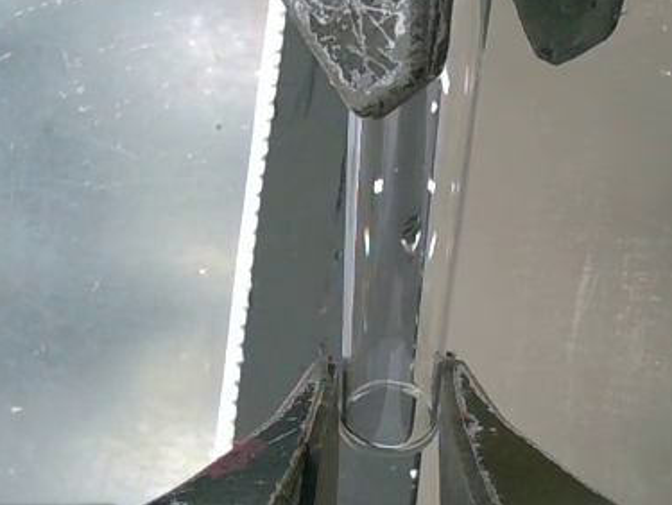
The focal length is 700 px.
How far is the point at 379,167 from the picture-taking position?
104 millimetres

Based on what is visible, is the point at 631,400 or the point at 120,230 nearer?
the point at 631,400

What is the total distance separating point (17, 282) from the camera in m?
0.524

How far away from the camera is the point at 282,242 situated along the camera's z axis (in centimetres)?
39.9

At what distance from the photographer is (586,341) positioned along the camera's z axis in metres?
0.304

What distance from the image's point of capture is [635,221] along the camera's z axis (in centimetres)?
30.0

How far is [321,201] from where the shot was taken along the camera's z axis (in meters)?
0.389

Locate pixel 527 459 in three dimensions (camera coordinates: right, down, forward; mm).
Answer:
(25, 27, 90)

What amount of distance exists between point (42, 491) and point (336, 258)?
27.1cm

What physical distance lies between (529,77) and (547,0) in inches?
8.95

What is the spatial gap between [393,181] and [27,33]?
21.05 inches

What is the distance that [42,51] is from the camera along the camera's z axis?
0.545 metres

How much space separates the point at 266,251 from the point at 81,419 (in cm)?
17.8

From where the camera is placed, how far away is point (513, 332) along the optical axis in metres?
0.323

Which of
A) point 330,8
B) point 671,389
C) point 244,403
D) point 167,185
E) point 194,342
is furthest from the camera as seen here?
point 167,185

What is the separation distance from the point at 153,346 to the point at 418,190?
0.366 m

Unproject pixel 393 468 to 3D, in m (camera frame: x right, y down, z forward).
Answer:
(0.029, 0.108, 0.346)

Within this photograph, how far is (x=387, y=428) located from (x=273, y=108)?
0.311 meters

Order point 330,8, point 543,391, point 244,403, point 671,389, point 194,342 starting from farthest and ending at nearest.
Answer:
point 194,342 → point 244,403 → point 543,391 → point 671,389 → point 330,8

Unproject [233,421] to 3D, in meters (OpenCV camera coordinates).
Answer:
(-0.057, 0.096, 0.402)

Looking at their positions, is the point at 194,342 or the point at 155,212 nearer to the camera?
the point at 194,342

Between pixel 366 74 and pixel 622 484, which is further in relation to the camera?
pixel 622 484

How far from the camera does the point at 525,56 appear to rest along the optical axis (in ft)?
1.112
